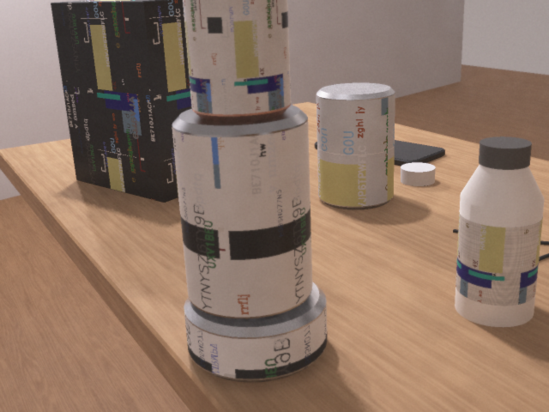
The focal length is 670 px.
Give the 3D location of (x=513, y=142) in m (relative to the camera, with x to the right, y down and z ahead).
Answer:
(0.144, -0.038, 0.405)

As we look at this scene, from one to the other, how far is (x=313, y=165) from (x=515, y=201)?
1.346 feet

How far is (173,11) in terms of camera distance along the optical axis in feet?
2.126

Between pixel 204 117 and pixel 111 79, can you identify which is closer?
pixel 204 117

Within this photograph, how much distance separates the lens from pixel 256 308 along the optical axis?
0.363 meters

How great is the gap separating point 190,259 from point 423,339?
152 millimetres

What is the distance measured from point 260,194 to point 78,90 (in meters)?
0.446

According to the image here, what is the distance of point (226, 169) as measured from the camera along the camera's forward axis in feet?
1.108

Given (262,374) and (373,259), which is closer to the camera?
(262,374)

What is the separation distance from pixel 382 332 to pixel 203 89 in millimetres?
192

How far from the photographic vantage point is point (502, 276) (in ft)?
1.344

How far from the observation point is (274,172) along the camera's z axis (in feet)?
1.124

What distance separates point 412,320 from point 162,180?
0.330 meters

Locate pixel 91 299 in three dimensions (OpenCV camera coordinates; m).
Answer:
(-0.561, 0.288, 2.055)

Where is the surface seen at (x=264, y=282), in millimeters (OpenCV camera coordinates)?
(-5, 41, 359)

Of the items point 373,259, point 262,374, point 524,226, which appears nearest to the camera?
point 262,374

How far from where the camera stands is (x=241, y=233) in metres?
0.348

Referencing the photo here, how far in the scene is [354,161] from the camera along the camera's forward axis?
24.34 inches

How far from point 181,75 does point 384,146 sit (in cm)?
21.5

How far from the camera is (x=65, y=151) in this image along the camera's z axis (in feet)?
2.986

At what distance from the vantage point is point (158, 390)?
158.9 centimetres

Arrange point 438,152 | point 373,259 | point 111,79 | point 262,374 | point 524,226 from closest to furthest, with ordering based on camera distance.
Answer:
point 262,374, point 524,226, point 373,259, point 111,79, point 438,152
